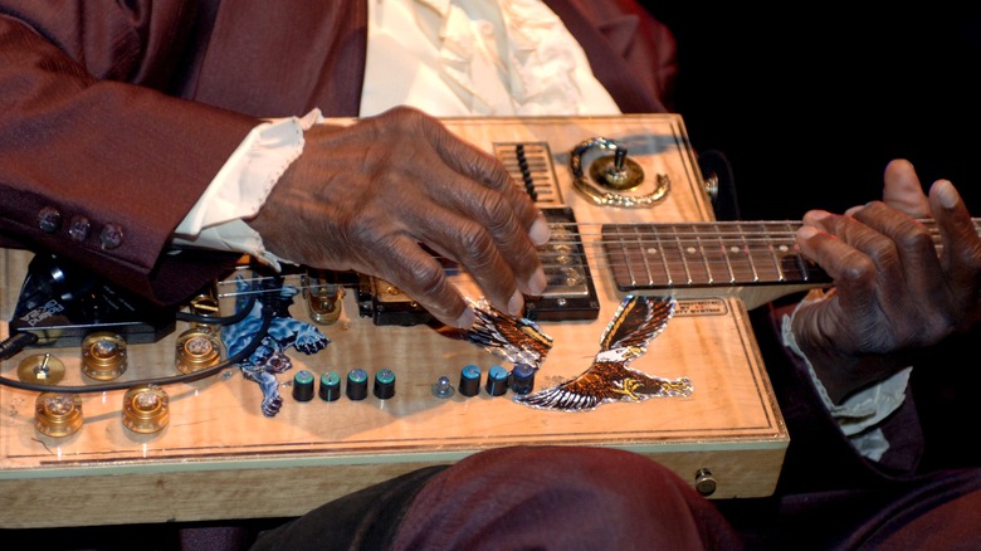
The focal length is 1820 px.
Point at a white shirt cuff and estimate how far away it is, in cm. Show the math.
Pixel: (858, 403)
Endpoints: (790, 315), (888, 448)
Size in pixels = sqrt((888 - 790)^2 + (448 - 315)^2) = 165 px
Real size: about 11.7 cm
Depth = focal length * real size / size in pixels = 1820 * 11.7 / 165 = 129.1 cm
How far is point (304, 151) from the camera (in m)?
1.129
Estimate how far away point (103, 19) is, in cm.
119.0
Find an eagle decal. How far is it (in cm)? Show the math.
Pixel: (618, 362)
Endpoints: (550, 409), (674, 307)
Size in pixels = sqrt((674 - 550)^2 + (409 - 307)^2) = 161 px
Real size: about 10.3 cm
Depth = focal length * real size / size in pixels = 1820 * 10.3 / 161 = 116.4 cm
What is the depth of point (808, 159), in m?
1.712
